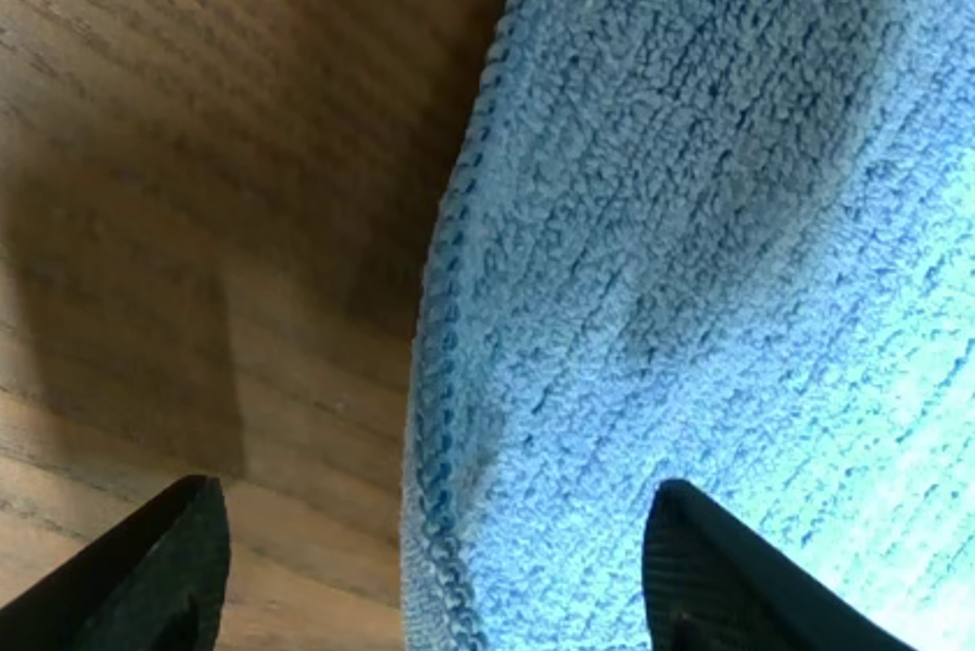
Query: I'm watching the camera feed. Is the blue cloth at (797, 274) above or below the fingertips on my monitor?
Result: In the photo, the blue cloth at (797, 274) is above the fingertips.
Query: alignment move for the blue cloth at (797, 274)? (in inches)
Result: Move the gripper 2.4 inches to the right and 0.6 inches up.
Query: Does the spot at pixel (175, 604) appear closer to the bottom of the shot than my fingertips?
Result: Yes.
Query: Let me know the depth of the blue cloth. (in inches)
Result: Maybe 4.8 inches.
